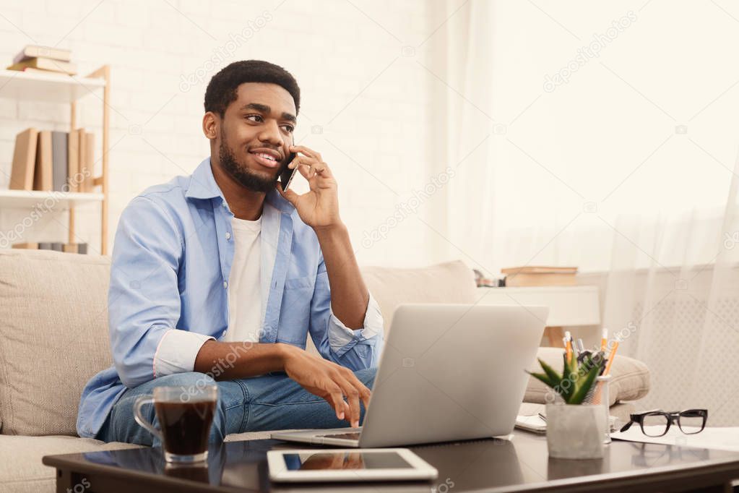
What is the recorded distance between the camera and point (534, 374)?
1164mm

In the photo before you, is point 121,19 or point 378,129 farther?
point 378,129

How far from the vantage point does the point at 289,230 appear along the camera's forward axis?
1881 millimetres

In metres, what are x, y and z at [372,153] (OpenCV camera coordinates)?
(0.01, -0.46, 4.07)

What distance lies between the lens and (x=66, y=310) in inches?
69.4

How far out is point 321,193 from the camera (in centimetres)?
185

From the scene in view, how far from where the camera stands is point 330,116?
3945 millimetres

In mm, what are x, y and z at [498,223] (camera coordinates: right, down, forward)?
(604, -110, 3875)

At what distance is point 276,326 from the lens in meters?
1.77

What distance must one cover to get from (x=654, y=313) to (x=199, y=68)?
213cm

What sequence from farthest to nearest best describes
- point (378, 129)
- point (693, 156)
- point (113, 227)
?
point (378, 129), point (113, 227), point (693, 156)

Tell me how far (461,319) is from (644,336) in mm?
2138

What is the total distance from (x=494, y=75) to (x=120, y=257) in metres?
2.70

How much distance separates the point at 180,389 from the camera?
1043 millimetres

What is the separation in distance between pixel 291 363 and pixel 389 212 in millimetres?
2746

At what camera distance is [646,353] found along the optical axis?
304cm

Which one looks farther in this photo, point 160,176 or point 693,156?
point 160,176

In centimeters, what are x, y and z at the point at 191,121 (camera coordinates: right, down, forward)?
(-77, -54, 359)

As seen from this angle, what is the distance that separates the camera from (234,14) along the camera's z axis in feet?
12.2

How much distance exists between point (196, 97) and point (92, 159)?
24.0 inches

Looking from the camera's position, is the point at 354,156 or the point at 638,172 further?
the point at 354,156

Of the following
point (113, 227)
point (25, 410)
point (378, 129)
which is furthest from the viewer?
point (378, 129)

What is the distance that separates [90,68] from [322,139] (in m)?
1.09
